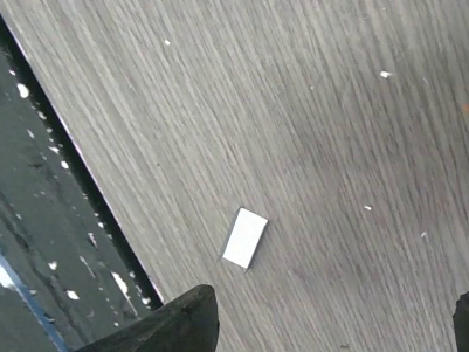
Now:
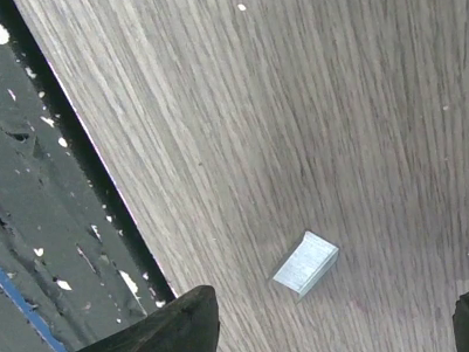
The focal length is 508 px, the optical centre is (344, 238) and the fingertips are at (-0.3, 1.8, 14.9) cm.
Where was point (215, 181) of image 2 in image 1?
[170, 177]
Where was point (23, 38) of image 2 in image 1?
[36, 90]
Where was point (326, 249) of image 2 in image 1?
[258, 222]
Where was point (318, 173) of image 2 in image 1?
[239, 156]
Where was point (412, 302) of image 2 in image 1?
[335, 262]
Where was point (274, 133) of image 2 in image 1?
[203, 130]
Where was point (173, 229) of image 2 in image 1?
[147, 226]
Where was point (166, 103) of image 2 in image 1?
[130, 121]
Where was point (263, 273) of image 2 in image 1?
[217, 253]
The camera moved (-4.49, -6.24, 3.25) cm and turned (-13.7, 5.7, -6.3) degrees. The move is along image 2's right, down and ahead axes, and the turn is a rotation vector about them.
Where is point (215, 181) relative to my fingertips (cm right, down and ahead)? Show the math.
Match in image 1: (170, 177)
Lens distortion: small
With the camera's turn undone = (170, 177) rotated by (13.7, -5.7, 6.3) degrees = (113, 18)
Disparity in y = 18 - 181 = -163 px
Pixels from centre = 18 - 238 = -220 px
Depth = (focal length * move down - pixels from centre * move ahead) / disparity = (508 * (-6.24) - (-220) * 3.25) / (-163) = (-3169.92 - (-715)) / (-163) = -2454.92 / (-163) = 15.1 cm
Right of the camera = (x - centre x) * depth / focal length = (215 - 344) * 15.1 / 508 = -3.8 cm
Down from the camera = (y - centre y) * depth / focal length = (181 - 238) * 15.1 / 508 = -1.7 cm
Offset = (right, down, depth) - fingertips = (-3.8, -1.7, 15.1) - (-0.3, 1.8, 14.9) = (-3.5, -3.5, 0.2) cm
Would closing now pinch that exact spot? no
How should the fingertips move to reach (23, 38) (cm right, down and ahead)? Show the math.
Match in image 1: (36, 90)
Lens distortion: small
With the camera's turn undone = (36, 90) rotated by (13.7, -5.7, 6.3) degrees = (-53, -117)
Disparity in y = -117 - 38 = -155 px
Pixels from centre = -117 - 238 = -355 px
Depth = (focal length * move down - pixels from centre * move ahead) / disparity = (508 * (-6.24) - (-355) * 3.25) / (-155) = (-3169.92 - (-1153.75)) / (-155) = -2016.17 / (-155) = 13.0 cm
Right of the camera = (x - centre x) * depth / focal length = (23 - 344) * 13.0 / 508 = -8.2 cm
Down from the camera = (y - centre y) * depth / focal length = (38 - 238) * 13.0 / 508 = -5.1 cm
Offset = (right, down, depth) - fingertips = (-8.2, -5.1, 13.0) - (-0.3, 1.8, 14.9) = (-7.9, -6.9, -1.9) cm
Would closing now pinch that exact spot? no
